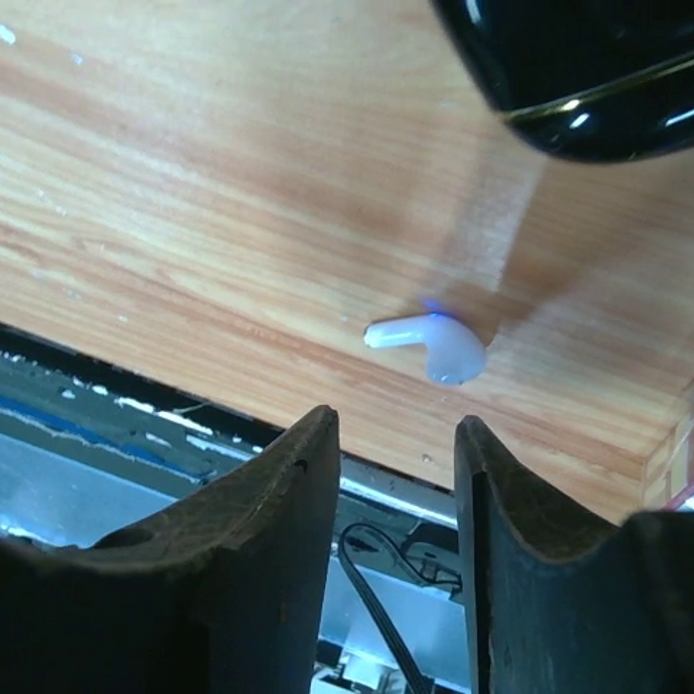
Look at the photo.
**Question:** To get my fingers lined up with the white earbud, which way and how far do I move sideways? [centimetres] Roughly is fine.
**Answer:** right 1

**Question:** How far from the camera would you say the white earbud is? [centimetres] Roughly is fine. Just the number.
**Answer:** 15

